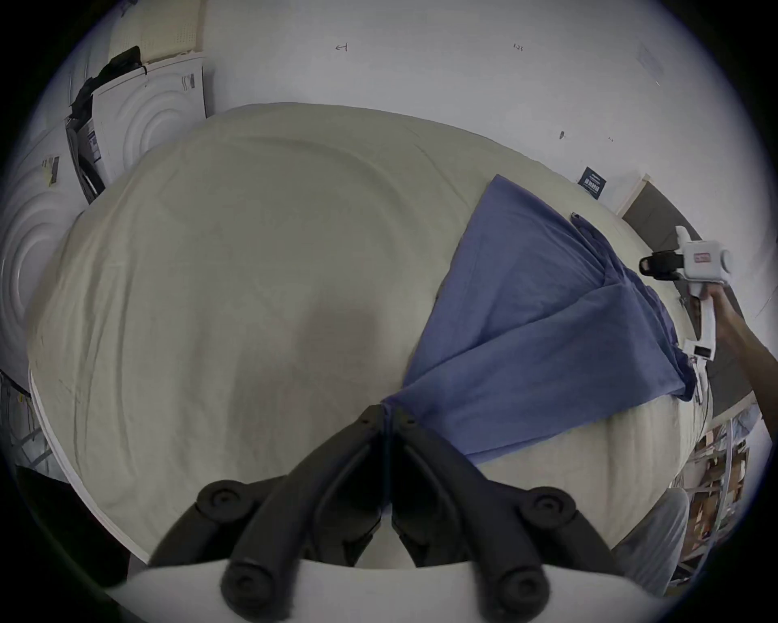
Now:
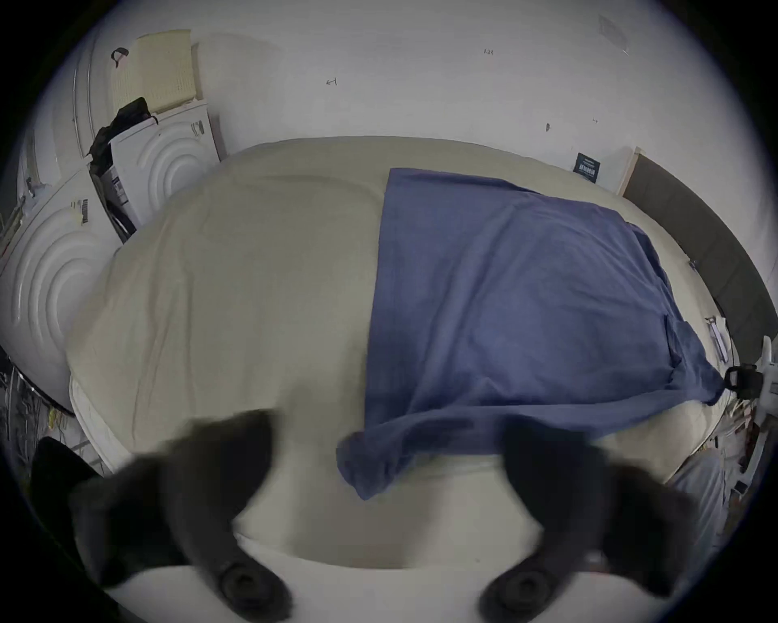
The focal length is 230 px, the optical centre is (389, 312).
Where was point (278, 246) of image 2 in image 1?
[240, 225]
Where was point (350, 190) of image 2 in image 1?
[344, 162]
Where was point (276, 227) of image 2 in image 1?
[242, 199]
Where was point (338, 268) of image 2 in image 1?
[316, 268]
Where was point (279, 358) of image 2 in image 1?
[226, 401]
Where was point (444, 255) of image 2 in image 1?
[459, 266]
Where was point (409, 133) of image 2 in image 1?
[415, 113]
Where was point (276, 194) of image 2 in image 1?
[253, 157]
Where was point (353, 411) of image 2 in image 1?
hidden
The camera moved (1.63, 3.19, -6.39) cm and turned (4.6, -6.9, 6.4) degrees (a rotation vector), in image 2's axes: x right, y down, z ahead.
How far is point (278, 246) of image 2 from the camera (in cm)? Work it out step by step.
Same point in image 1: (240, 225)
Lens distortion: too large to triangulate
Estimated depth ~ 25.8 cm
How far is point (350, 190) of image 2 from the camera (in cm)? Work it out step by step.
Same point in image 1: (344, 162)
Lens distortion: too large to triangulate
Estimated depth ~ 34.6 cm
